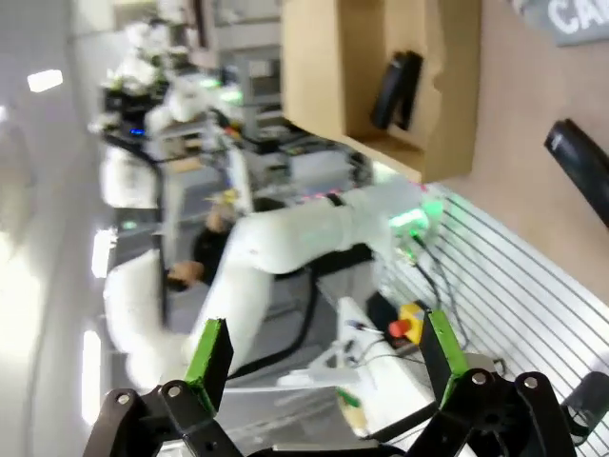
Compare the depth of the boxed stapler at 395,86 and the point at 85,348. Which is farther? point at 85,348
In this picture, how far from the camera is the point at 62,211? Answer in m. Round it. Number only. 2.9
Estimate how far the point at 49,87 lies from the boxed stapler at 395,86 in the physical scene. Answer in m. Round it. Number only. 4.1
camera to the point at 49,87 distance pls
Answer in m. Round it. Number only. 2.9
